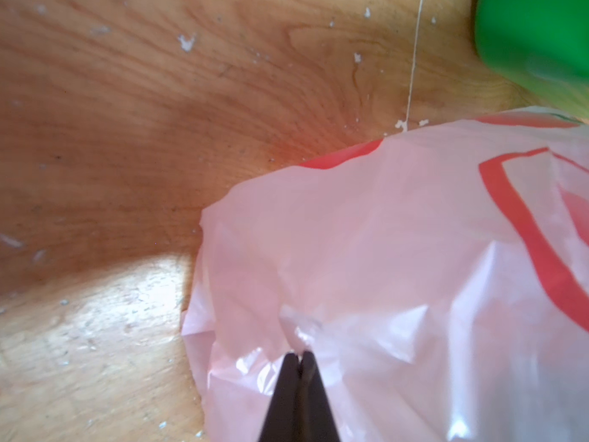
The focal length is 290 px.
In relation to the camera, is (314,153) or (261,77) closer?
(261,77)

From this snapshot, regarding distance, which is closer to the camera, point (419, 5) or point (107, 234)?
point (107, 234)

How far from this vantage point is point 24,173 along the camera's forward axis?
0.078 metres

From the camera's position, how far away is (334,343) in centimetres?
10.5

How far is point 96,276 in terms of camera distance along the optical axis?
98 mm

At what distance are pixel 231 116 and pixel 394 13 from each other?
0.331ft

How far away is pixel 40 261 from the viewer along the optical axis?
8.7 cm

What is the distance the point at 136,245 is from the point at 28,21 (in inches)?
2.55

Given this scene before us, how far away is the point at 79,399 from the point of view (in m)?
0.107

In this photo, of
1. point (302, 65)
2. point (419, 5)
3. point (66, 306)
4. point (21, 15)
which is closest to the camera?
point (21, 15)

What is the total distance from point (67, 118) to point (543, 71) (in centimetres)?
22.8

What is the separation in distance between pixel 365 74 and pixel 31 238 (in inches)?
5.72

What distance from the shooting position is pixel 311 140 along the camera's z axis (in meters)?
0.133

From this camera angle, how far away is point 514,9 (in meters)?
0.151

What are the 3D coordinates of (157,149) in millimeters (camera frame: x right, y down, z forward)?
(-46, -23, 96)

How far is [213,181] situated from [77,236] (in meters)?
0.046

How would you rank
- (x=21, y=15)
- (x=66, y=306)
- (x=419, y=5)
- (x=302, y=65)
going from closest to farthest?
(x=21, y=15) < (x=66, y=306) < (x=302, y=65) < (x=419, y=5)

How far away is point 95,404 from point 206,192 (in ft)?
0.280

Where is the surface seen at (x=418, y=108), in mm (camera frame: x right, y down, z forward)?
(76, -66, 173)

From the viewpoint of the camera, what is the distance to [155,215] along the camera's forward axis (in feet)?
0.335

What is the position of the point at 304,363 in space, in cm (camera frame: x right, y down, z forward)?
(0.3, 4.0, 8.8)

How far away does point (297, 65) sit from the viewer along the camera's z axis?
117mm
